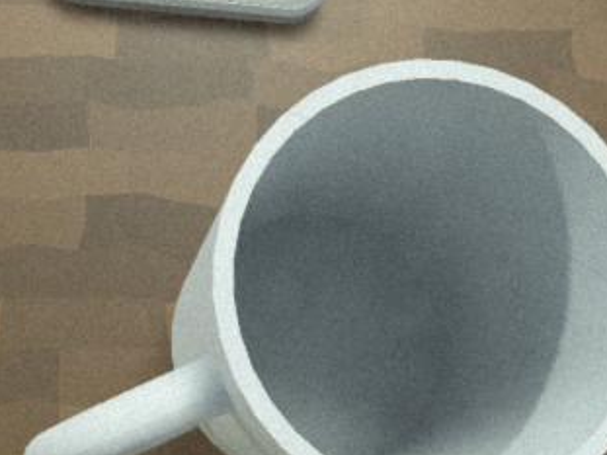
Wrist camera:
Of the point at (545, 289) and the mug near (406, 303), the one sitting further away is the mug near (406, 303).
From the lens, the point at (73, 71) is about two hundred seventy-eight millimetres away.
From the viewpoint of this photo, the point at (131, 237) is two hundred seventy-two millimetres away.
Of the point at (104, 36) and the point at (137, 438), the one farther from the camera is the point at (104, 36).
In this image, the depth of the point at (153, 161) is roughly two hundred seventy-seven millimetres.
